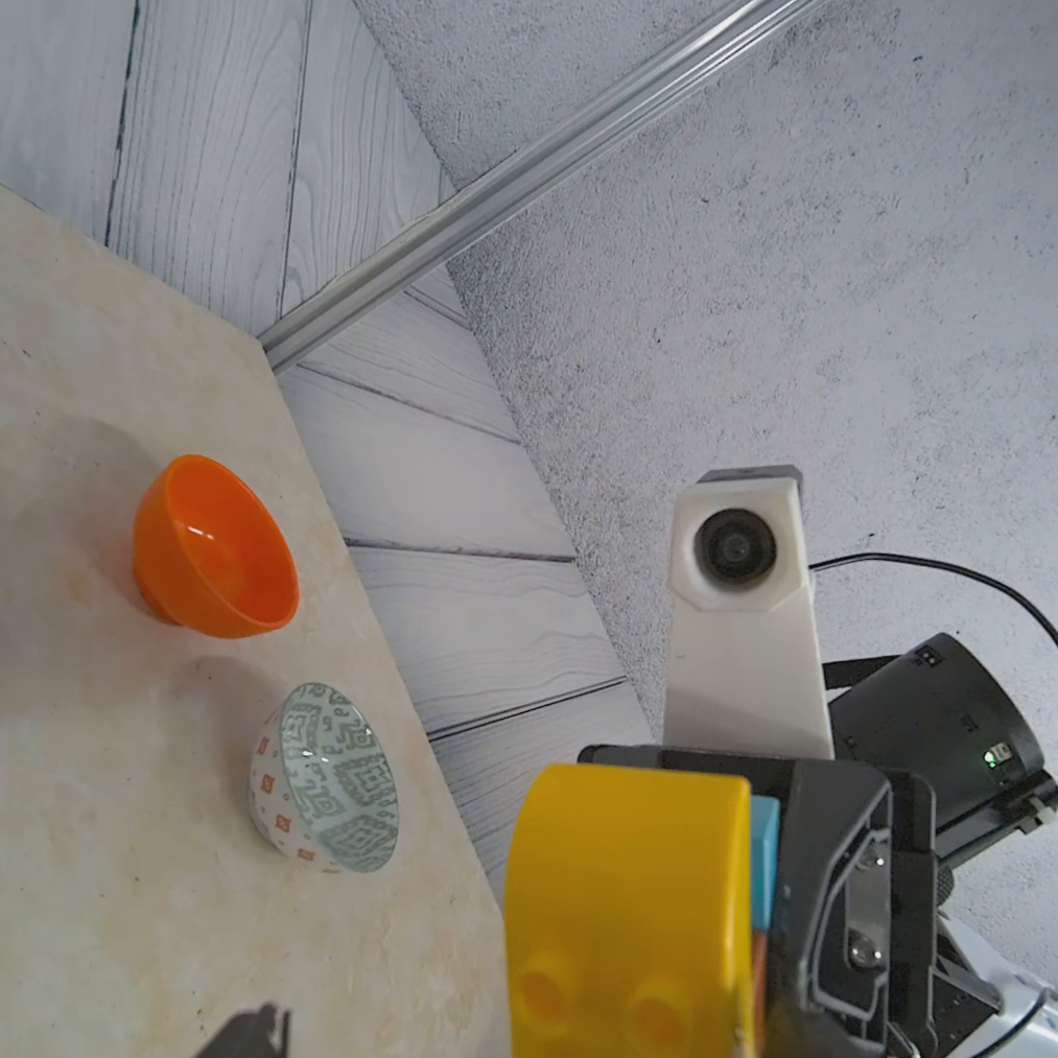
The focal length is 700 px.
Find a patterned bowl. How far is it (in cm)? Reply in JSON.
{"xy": [321, 775], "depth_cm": 47.3}
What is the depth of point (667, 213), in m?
0.69
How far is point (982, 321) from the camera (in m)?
0.61
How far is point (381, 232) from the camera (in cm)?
69.7
